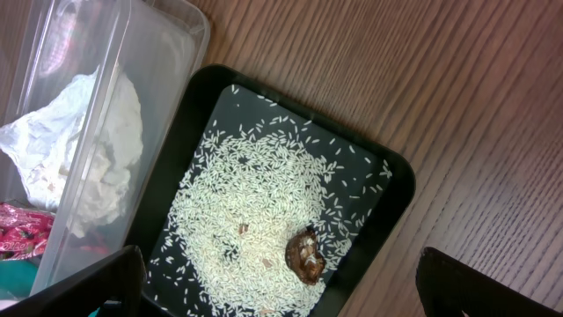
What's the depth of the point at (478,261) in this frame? Somewhere near 22.8 cm.
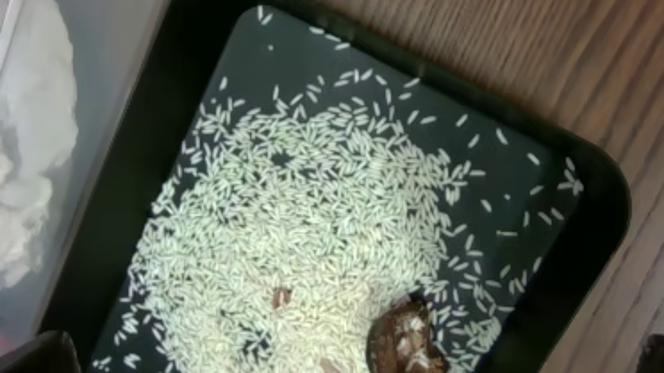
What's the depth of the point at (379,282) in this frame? Somewhere near 26.0 cm.
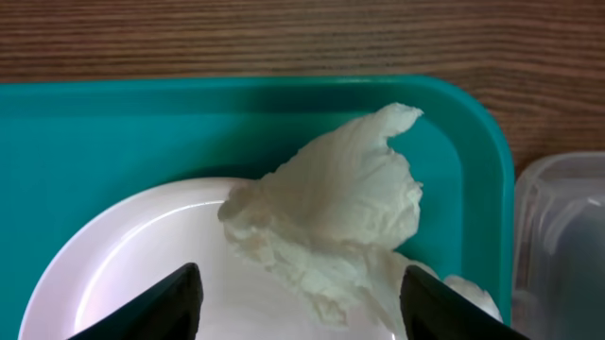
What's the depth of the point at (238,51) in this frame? Somewhere near 14.9 cm.
